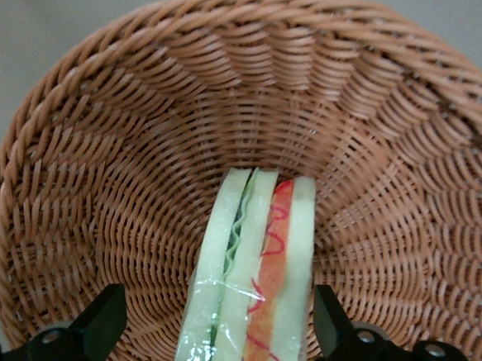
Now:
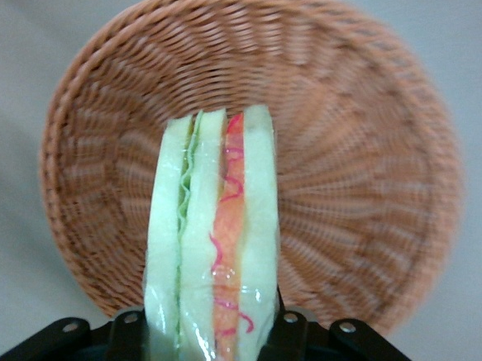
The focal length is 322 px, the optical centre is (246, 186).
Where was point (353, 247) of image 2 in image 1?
hidden
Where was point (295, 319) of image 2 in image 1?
on the gripper
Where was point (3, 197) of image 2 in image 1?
out of view
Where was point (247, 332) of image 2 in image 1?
moved
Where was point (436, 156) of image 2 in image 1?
out of view
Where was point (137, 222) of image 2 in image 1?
[108, 274]
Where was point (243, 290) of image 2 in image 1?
moved
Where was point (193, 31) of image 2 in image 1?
[231, 52]
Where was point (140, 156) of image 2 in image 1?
[128, 193]
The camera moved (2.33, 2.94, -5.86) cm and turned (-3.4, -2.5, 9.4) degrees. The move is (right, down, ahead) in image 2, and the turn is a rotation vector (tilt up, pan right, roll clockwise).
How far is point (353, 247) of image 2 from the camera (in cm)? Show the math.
Same point in image 1: hidden, so can't triangulate
Depth ≈ 26.5 cm
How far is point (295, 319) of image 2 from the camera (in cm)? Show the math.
Same point in image 1: it moves with the camera, so can't triangulate
Depth ≈ 11.4 cm
